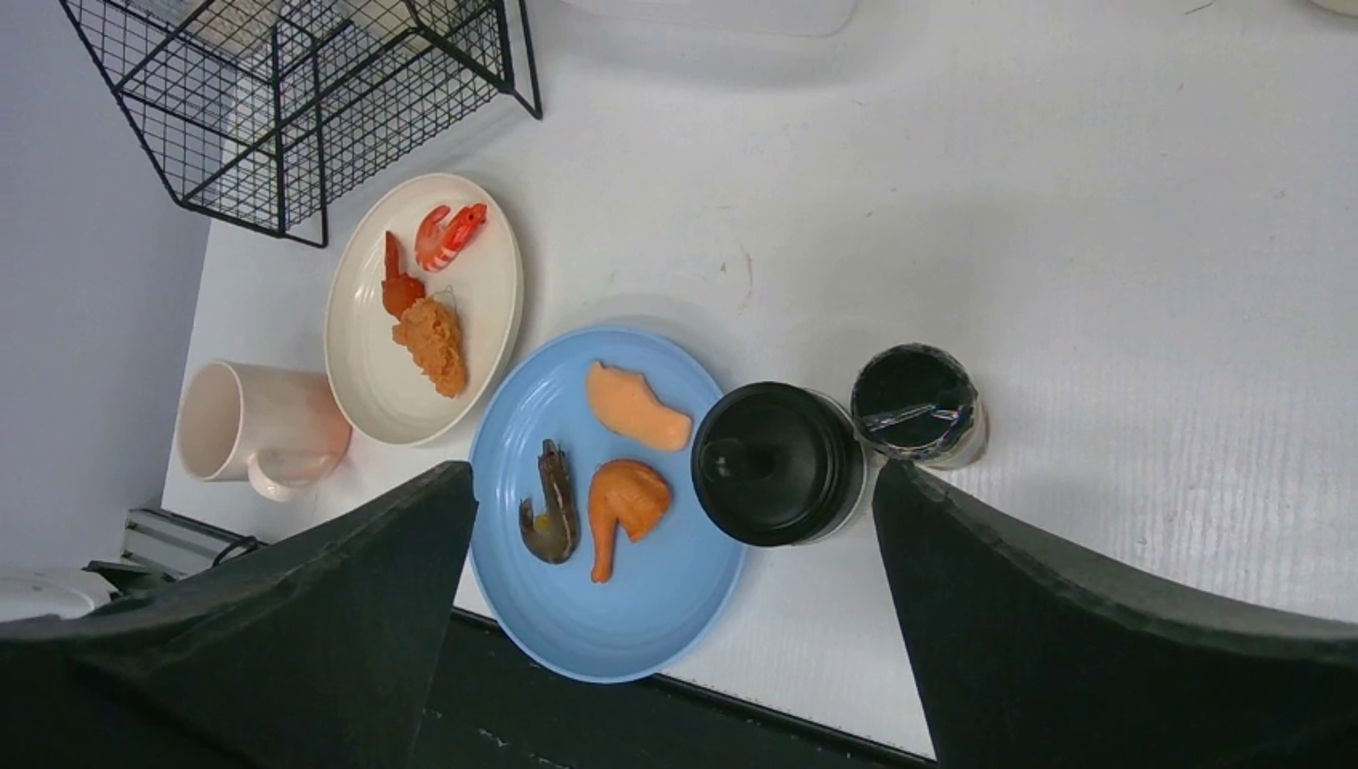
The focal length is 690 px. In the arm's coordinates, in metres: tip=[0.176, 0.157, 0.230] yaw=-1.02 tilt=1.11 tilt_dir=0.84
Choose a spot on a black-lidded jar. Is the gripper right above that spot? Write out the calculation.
Black-lidded jar: pixel (780, 463)
Spot straight below the gripper: (833, 482)
Gap right in the picture ~ -0.018 m
Gap up in the picture ~ 0.007 m
Picture right, in the arm's axes = (cos(yaw), sin(yaw)) = (cos(-1.02), sin(-1.02)) = (0.523, -0.852)
Picture up, in the arm's axes = (-sin(yaw), cos(yaw)) = (0.852, 0.523)
Move = gap right * picture right + gap up * picture up = -0.018 * (0.523, -0.852) + 0.007 * (0.852, 0.523) = (-0.003, 0.019) m
Target = tip + move = (0.176, 0.157) + (-0.003, 0.019) = (0.173, 0.176) m
Distance to move = sqrt((-0.003)**2 + 0.019**2) = 0.019 m
Lined up (within 0.02 m)? 0.019 < 0.02, so yes
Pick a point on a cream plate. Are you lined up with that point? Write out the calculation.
Cream plate: pixel (393, 407)
Spot straight below the gripper: (833, 482)
Gap right in the picture ~ -0.366 m
Gap up in the picture ~ 0.063 m
Picture right, in the arm's axes = (cos(yaw), sin(yaw)) = (cos(-1.02), sin(-1.02)) = (0.523, -0.852)
Picture up, in the arm's axes = (-sin(yaw), cos(yaw)) = (0.852, 0.523)
Move = gap right * picture right + gap up * picture up = -0.366 * (0.523, -0.852) + 0.063 * (0.852, 0.523) = (-0.138, 0.345) m
Target = tip + move = (0.176, 0.157) + (-0.138, 0.345) = (0.038, 0.502) m
Distance to move = sqrt((-0.138)**2 + 0.345**2) = 0.372 m
Lined up (within 0.02 m)? 0.372 >= 0.02, so no
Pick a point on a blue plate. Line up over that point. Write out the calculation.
Blue plate: pixel (606, 632)
Spot straight below the gripper: (833, 482)
Gap right in the picture ~ -0.170 m
Gap up in the picture ~ -0.082 m
Picture right, in the arm's axes = (cos(yaw), sin(yaw)) = (cos(-1.02), sin(-1.02)) = (0.523, -0.852)
Picture up, in the arm's axes = (-sin(yaw), cos(yaw)) = (0.852, 0.523)
Move = gap right * picture right + gap up * picture up = -0.170 * (0.523, -0.852) + (-0.082) * (0.852, 0.523) = (-0.159, 0.102) m
Target = tip + move = (0.176, 0.157) + (-0.159, 0.102) = (0.017, 0.259) m
Distance to move = sqrt((-0.159)**2 + 0.102**2) = 0.189 m
Lined up already (within 0.02 m)? 0.189 >= 0.02, so no
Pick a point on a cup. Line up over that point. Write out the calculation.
Cup: pixel (261, 428)
Spot straight below the gripper: (833, 482)
Gap right in the picture ~ -0.415 m
Gap up in the picture ~ 0.044 m
Picture right, in the arm's axes = (cos(yaw), sin(yaw)) = (cos(-1.02), sin(-1.02)) = (0.523, -0.852)
Picture up, in the arm's axes = (-sin(yaw), cos(yaw)) = (0.852, 0.523)
Move = gap right * picture right + gap up * picture up = -0.415 * (0.523, -0.852) + 0.044 * (0.852, 0.523) = (-0.180, 0.377) m
Target = tip + move = (0.176, 0.157) + (-0.180, 0.377) = (-0.004, 0.534) m
Distance to move = sqrt((-0.180)**2 + 0.377**2) = 0.418 m
Lined up already (within 0.02 m)? 0.418 >= 0.02, so no
